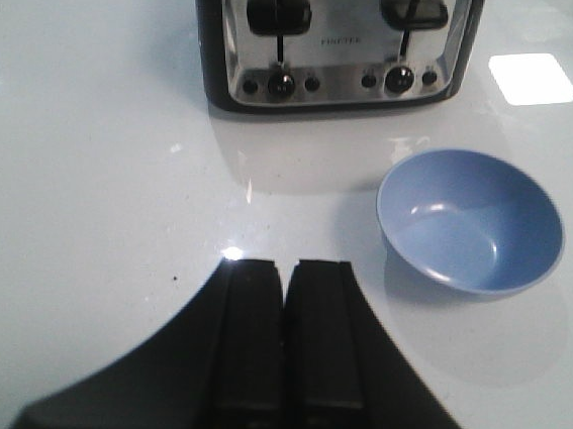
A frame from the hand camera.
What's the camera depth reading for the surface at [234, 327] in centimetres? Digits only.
9.1
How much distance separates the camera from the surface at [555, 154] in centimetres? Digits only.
47.6
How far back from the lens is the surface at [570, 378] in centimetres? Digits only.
35.4
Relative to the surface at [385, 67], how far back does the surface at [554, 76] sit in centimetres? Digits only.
7.9
